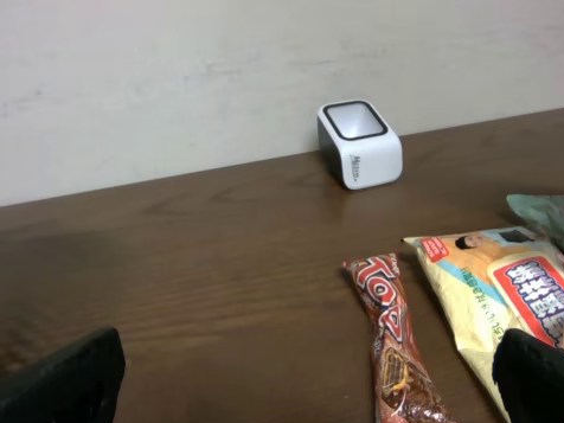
> How far forward must the end effector still travel before its fingertips come level with the red snack packet?
A) 0.028 metres B) 0.087 metres C) 0.050 metres
B)
> How much higher or lower than the tool line is the red snack packet, as seen by the wrist camera?
A) 0.137 metres down B) 0.137 metres up
A)
> Should the end effector go left or right so it's aligned with the red snack packet?
A) left B) right
B)
